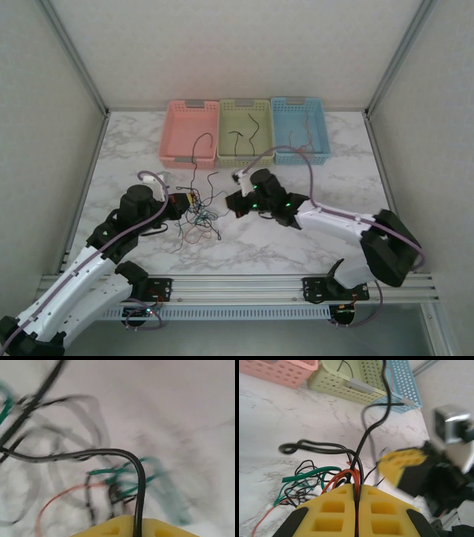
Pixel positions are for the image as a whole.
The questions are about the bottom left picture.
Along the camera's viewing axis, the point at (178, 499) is 9.1 inches out.
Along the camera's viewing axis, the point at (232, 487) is 8.4 inches out.
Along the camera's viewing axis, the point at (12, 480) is 13.2 inches out.
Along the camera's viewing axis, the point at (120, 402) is 11.5 inches out.
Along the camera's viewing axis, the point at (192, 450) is 9.4 inches out.
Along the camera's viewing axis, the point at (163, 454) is 9.8 inches out.
